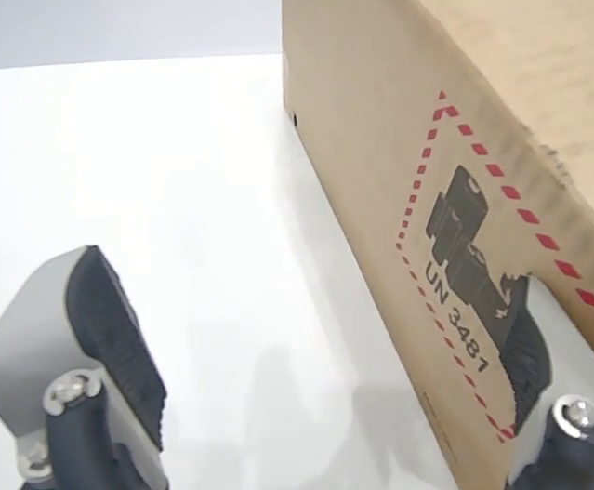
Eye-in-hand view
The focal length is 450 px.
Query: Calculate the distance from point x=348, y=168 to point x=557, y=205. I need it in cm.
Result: About 15.2 centimetres
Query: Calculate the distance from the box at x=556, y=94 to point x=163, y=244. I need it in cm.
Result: About 23.2 centimetres
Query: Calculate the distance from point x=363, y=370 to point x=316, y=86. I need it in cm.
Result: About 15.9 centimetres
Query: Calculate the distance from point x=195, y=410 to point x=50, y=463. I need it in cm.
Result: About 15.6 centimetres
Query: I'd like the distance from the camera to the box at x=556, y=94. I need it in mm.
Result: About 105 millimetres
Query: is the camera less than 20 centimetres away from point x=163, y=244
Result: No
